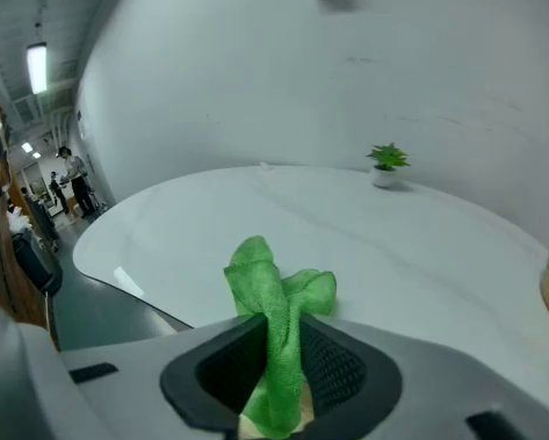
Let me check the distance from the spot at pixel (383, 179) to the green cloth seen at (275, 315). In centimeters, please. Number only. 38.6
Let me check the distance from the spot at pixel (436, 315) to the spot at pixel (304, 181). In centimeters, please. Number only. 38.5
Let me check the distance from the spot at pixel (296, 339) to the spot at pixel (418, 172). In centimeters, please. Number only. 53.4
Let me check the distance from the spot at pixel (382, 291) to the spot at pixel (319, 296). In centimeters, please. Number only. 8.8
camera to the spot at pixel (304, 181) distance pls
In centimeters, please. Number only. 44.2
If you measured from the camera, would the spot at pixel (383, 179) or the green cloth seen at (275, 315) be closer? green cloth seen at (275, 315)
